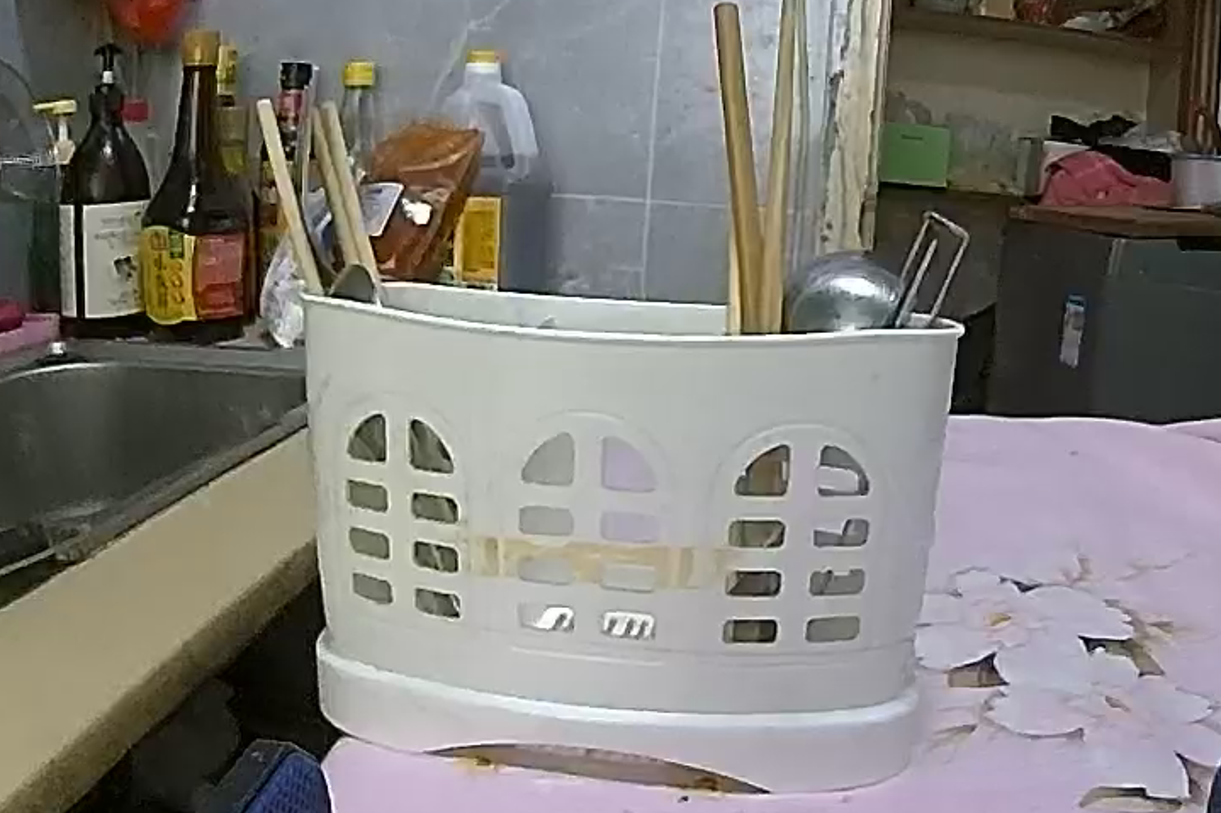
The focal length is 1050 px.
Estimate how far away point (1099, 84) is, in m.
2.144
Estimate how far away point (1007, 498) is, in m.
0.545
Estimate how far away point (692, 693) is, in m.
0.277
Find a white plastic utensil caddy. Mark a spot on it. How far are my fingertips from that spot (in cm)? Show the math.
Where the fingertips would meet: at (756, 726), depth ~ 13.1 cm
White plastic utensil caddy: at (596, 523), depth ~ 26.4 cm
Ahead = object depth - fingertip depth = 26.4 - 13.1 = 13.3 cm
Right of the fingertips ~ -4.1 cm
Down from the fingertips ~ -1.7 cm
Distance = sqrt(ahead**2 + right**2 + down**2) = sqrt(13.3**2 + (-4.1)**2 + (-1.7)**2) = 14.0 cm
